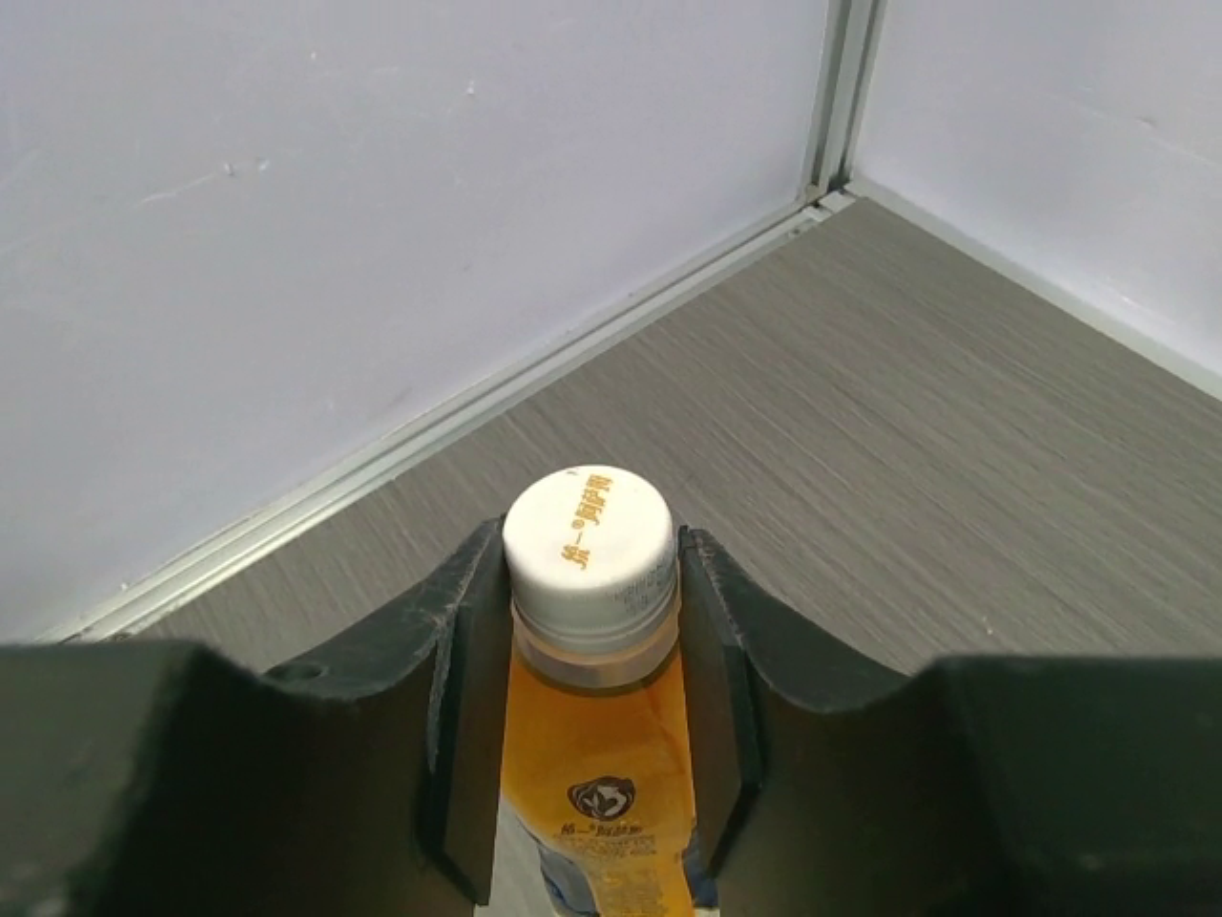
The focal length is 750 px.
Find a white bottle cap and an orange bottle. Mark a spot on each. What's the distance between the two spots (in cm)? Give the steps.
White bottle cap: pixel (587, 533), depth ≈ 12.3 cm
Orange bottle: pixel (596, 772), depth ≈ 13.8 cm
Gap across the image ≈ 4.6 cm
Depth gap = 13.8 − 12.3 = 1.5 cm
Total distance = √(gap across the image² + depth gap²) = √(4.6² + 1.5²) = 4.8 cm
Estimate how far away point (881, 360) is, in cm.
48.1
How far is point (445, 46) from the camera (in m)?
0.380
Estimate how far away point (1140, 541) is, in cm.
39.3
